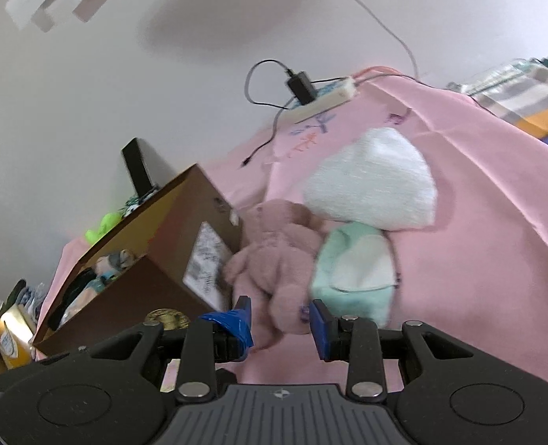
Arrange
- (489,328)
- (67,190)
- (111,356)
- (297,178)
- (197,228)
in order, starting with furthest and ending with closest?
1. (67,190)
2. (297,178)
3. (197,228)
4. (489,328)
5. (111,356)

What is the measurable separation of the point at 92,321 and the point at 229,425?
0.268m

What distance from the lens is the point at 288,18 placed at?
1.918 ft

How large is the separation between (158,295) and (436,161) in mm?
294

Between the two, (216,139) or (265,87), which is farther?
(216,139)

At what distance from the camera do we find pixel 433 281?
0.581 feet

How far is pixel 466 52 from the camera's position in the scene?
23.24 inches

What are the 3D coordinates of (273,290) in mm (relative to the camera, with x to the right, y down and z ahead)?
(-1, 56, 239)

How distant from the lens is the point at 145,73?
0.646 metres

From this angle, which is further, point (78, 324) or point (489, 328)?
point (78, 324)

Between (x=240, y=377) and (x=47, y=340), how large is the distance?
262 millimetres

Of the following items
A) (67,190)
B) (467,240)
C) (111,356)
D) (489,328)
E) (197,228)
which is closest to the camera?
(111,356)

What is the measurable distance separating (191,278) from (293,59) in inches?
23.95

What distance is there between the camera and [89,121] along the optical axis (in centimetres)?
70.1

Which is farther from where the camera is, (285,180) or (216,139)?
(216,139)

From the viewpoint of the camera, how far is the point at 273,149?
58.8cm

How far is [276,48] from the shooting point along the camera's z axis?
2.061ft

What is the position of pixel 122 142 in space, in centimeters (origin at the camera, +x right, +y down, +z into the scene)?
(-43.4, -23.2, 74.5)

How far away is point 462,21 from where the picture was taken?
1.779 feet

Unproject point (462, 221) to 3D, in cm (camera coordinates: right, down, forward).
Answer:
(14.6, -0.2, 19.6)

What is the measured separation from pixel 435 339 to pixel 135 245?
0.462 metres

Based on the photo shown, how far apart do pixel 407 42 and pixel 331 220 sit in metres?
0.623

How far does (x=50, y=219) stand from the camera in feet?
2.858
